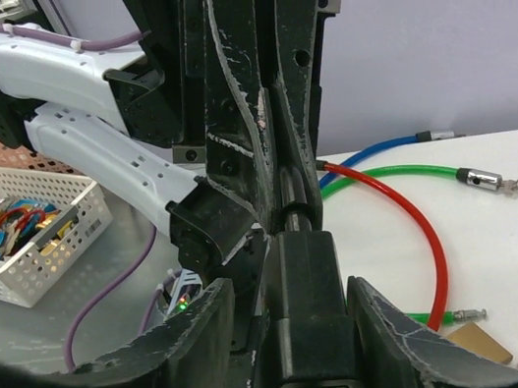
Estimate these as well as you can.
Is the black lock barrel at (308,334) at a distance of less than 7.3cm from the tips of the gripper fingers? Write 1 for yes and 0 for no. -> 1
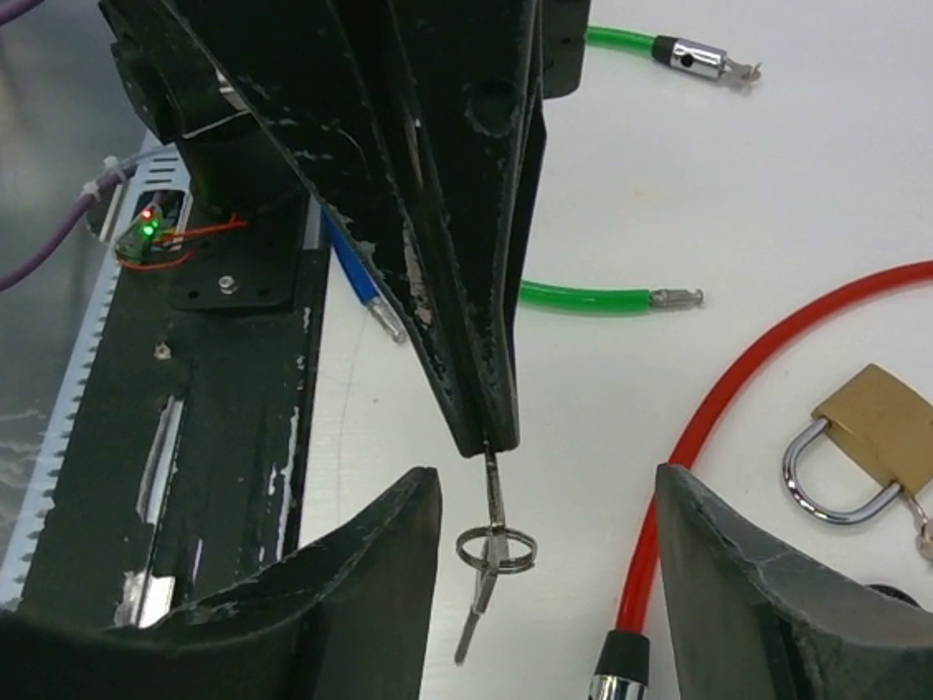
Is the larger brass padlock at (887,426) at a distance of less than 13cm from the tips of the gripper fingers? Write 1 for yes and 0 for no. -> 0
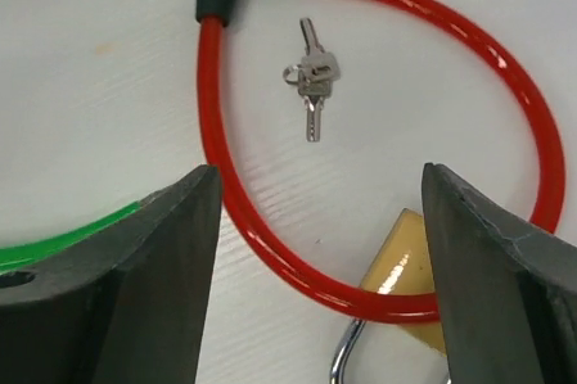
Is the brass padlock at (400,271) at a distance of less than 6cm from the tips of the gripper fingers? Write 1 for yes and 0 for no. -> 0
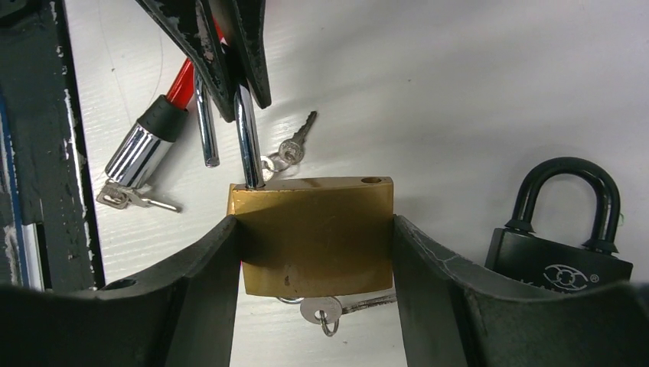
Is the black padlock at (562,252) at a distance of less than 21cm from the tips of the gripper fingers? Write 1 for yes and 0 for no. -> 1
